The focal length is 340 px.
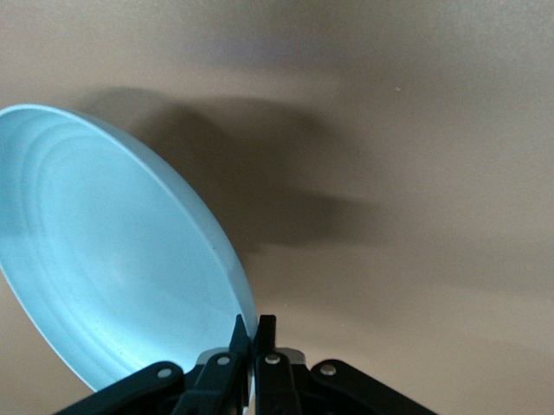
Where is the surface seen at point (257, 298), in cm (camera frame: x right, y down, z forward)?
(-1.7, 7.1, 26.3)

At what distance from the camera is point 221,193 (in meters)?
0.222

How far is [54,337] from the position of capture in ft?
0.719

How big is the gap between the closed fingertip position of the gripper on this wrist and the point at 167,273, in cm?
5.7

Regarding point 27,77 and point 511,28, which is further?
point 27,77

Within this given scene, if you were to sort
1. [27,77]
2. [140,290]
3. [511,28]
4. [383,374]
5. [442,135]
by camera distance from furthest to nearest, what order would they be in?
[383,374] → [27,77] → [140,290] → [442,135] → [511,28]

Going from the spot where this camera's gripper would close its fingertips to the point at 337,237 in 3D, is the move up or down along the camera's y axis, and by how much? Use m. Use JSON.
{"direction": "up", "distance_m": 0.042}

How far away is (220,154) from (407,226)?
0.395 feet

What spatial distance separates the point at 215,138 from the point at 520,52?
15.5cm

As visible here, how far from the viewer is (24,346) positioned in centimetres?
43.0

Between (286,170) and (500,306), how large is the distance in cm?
15.6

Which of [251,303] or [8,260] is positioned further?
[8,260]

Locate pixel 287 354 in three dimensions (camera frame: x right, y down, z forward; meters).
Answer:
(0.003, 0.057, 0.130)

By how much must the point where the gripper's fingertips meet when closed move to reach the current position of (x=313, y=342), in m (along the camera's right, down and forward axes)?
(0.039, 0.049, 0.106)

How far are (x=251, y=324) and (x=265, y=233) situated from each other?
0.296ft

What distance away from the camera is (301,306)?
25.3 cm

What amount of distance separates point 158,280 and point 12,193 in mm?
91

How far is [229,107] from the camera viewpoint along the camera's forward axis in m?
0.191

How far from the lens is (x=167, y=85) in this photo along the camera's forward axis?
0.638 feet

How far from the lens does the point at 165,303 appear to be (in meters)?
0.190

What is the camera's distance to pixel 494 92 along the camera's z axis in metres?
0.149

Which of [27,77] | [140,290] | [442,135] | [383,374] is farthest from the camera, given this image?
[383,374]

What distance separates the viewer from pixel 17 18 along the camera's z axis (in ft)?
0.661

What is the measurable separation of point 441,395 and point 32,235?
0.307 m

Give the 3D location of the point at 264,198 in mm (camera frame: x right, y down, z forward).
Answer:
(-9, -7, 214)

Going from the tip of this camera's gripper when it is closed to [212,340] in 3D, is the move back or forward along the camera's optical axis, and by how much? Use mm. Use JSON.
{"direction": "forward", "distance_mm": 19}

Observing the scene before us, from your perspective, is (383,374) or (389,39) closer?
(389,39)
